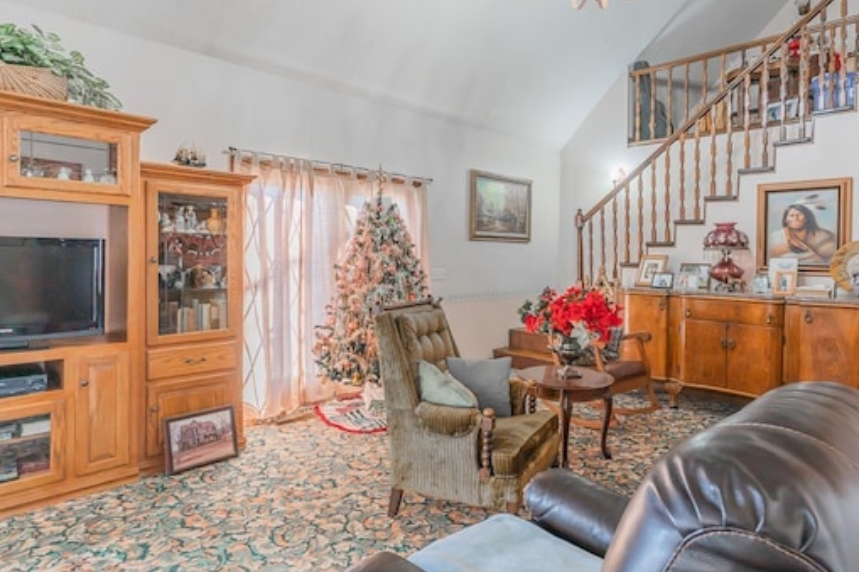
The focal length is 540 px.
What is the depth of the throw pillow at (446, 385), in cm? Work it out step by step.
Edge pixels: (419, 389), (477, 399)
True size ~ 29.4 cm
Apparent size = sqrt((477 - 419)**2 + (399 - 389)**2) = 59 px
Depth = focal length * true size / apparent size = 540 * 29.4 / 59 = 269.1 cm
